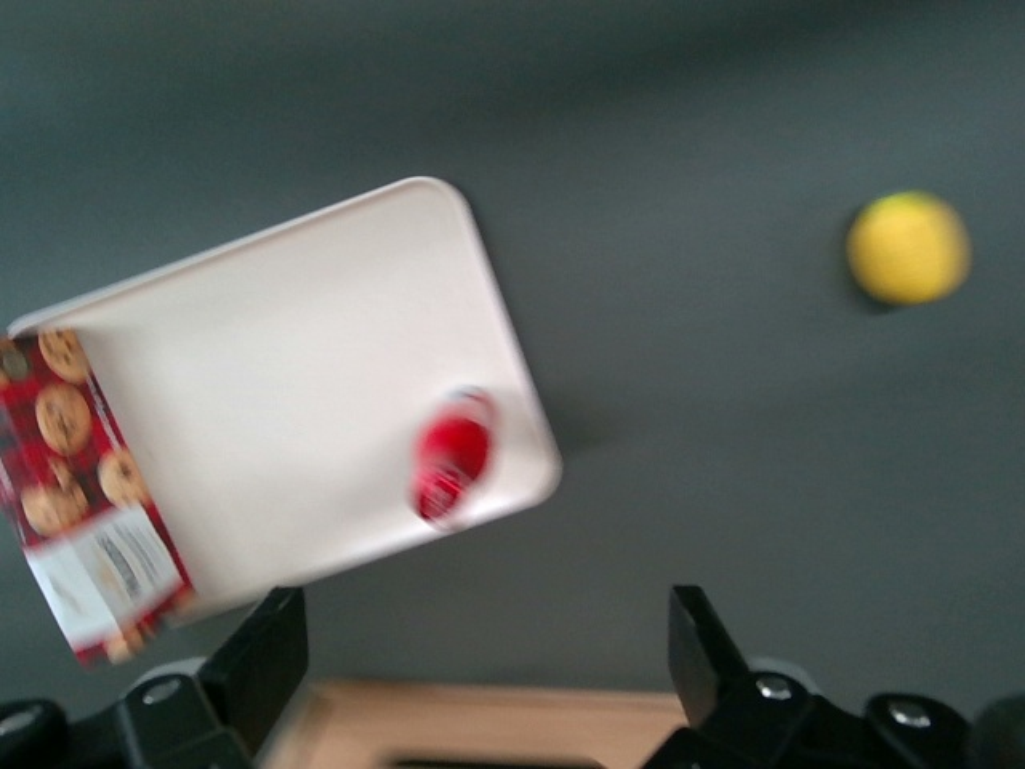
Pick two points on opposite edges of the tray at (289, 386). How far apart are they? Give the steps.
Physical size ≈ 31.2 cm
Opposite edges: (138, 461), (509, 328)
Size in the image = √((509 − 138)² + (461 − 328)²) = 394 px
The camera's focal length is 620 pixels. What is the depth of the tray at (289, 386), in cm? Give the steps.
Distance = focal length × physical size ÷ size in the image = 620 × 31.2 ÷ 394 = 49.1 cm
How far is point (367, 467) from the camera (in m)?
0.491
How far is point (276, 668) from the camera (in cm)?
12.5
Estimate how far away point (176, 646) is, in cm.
51.7
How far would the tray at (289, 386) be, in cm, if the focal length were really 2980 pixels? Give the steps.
Distance = focal length × physical size ÷ size in the image = 2980 × 31.2 ÷ 394 = 236.0 cm
